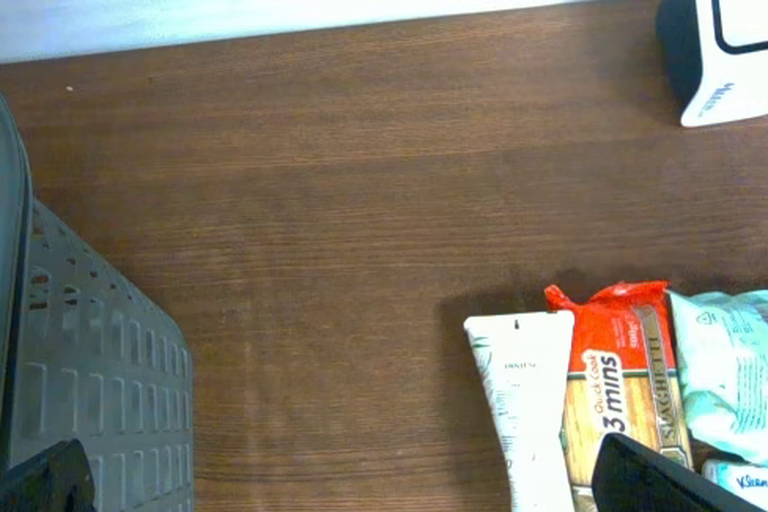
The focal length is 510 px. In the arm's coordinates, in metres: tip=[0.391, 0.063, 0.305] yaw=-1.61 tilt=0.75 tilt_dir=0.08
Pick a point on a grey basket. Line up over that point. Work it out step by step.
Grey basket: pixel (14, 353)
Spot straight below the gripper: (387, 444)
Offset right in the picture ≈ -0.102 m
Offset up in the picture ≈ 0.027 m
Picture right, in the arm's axes = (cos(yaw), sin(yaw)) = (cos(-1.61), sin(-1.61)) = (-0.039, -0.999)
Picture up, in the arm's axes = (-sin(yaw), cos(yaw)) = (0.999, -0.039)
Move = offset right × picture right + offset up × picture up = -0.102 × (-0.039, -0.999) + 0.027 × (0.999, -0.039) = (0.031, 0.101) m
Target = tip + move = (0.391, 0.063) + (0.031, 0.101) = (0.422, 0.164) m
Length of the move = √(0.031² + 0.101²) = 0.106 m
Lined up before the move (within 0.02 m)? 0.106 ≥ 0.02, so no
